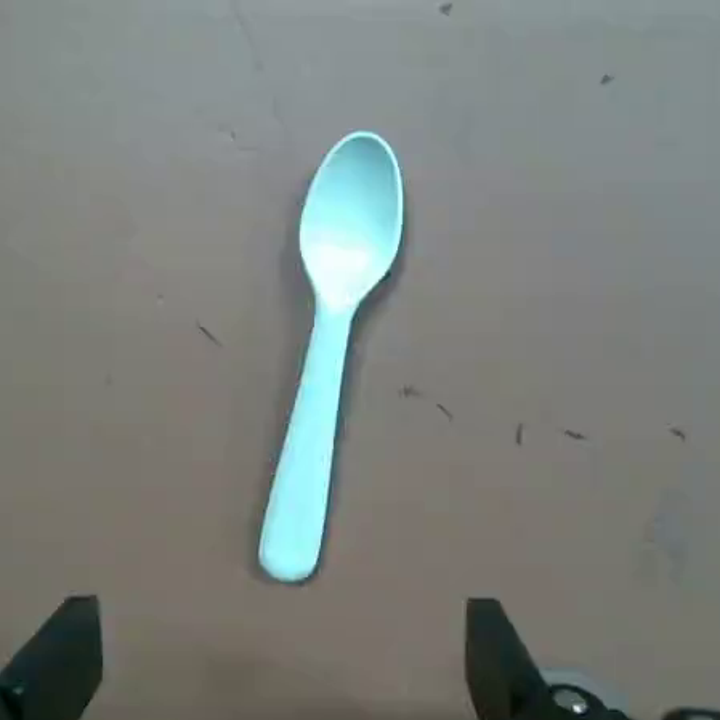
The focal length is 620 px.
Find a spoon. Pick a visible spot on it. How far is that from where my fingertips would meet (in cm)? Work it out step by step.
Where the fingertips would meet: pixel (288, 605), depth ≈ 15.6 cm
Spoon: pixel (350, 223), depth ≈ 20.6 cm
Forward = object depth - fingertip depth = 20.6 - 15.6 = 5.0 cm
Right of the fingertips ≈ 1.8 cm
Down from the fingertips ≈ -10.9 cm
Total distance = sqrt(forward^2 + right^2 + down^2) = sqrt(5.0^2 + 1.8^2 + (-10.9)^2) = 12.1 cm
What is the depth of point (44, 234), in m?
0.218
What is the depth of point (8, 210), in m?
0.217
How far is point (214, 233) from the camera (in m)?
0.214
